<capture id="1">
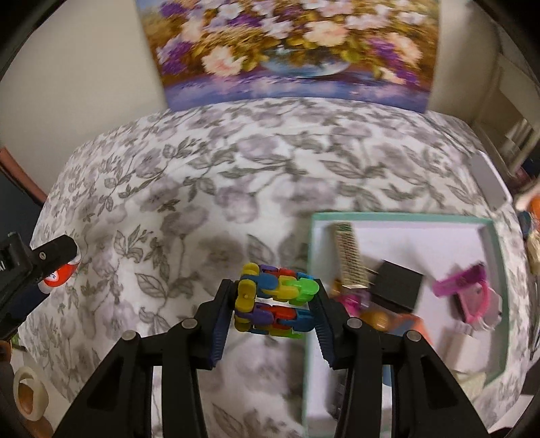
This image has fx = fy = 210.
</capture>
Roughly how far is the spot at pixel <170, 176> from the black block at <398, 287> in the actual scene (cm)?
I'd say 31.5 centimetres.
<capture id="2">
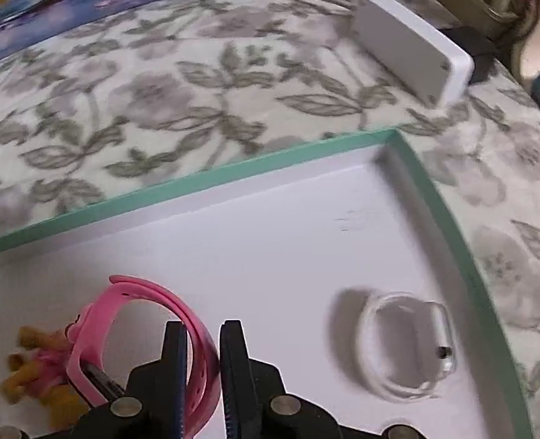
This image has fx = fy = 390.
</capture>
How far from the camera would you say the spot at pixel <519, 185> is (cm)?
The depth is 24.4 centimetres.
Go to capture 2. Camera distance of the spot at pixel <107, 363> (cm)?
Maybe 18.7 centimetres.
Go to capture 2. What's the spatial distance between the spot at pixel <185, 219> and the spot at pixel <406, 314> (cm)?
Looks like 14.0 centimetres.
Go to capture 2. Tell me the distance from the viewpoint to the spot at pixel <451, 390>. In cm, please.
About 17.8 centimetres.
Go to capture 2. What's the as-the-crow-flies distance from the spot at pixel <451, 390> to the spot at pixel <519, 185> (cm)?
~15.8 centimetres
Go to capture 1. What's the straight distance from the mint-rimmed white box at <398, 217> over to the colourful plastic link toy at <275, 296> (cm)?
They're about 17.2 centimetres apart.
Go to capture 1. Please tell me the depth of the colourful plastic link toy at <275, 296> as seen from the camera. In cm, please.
Somewhere near 10.4 centimetres.
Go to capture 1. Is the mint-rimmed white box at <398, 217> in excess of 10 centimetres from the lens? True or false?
True
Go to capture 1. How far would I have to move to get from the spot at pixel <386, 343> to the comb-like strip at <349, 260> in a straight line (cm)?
Around 10.9 centimetres.
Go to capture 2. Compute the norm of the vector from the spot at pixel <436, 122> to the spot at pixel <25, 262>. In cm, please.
I get 31.2 centimetres.
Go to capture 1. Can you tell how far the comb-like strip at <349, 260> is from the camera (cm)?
Its depth is about 17.2 centimetres.
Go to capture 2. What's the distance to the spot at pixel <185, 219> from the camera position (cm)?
The spot at pixel <185, 219> sits about 23.0 centimetres away.
